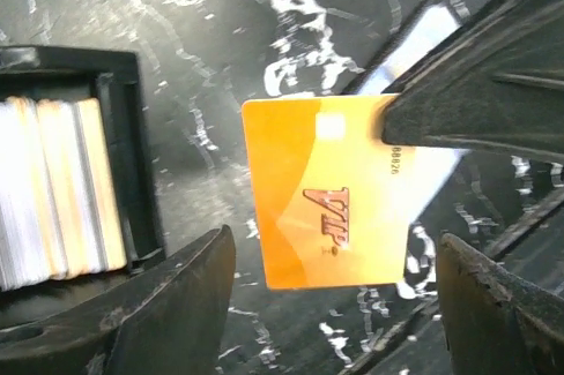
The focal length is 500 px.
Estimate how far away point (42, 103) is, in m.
0.23
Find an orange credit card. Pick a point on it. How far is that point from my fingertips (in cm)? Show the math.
Where the fingertips would meet: pixel (330, 236), depth ~ 14.9 cm
Orange credit card: pixel (332, 194), depth ~ 16.8 cm
Forward = object depth - fingertip depth = 16.8 - 14.9 = 1.9 cm
Right of the fingertips ~ 0.0 cm
Down from the fingertips ~ -1.2 cm
Total distance = sqrt(forward**2 + right**2 + down**2) = sqrt(1.9**2 + 0.0**2 + (-1.2)**2) = 2.2 cm
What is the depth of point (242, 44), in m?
0.30
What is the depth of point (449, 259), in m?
0.13
